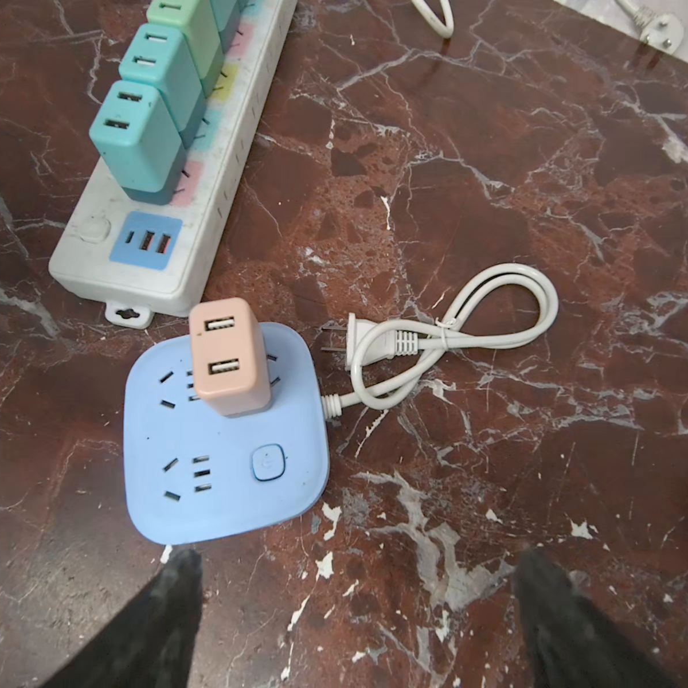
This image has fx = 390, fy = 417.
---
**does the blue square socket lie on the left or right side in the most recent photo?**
left

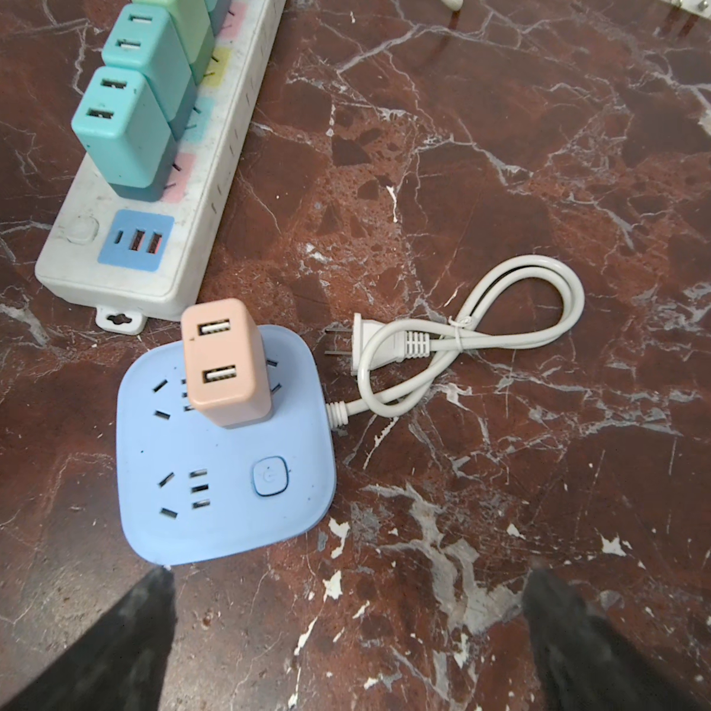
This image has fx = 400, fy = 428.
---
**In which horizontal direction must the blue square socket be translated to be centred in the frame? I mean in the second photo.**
right

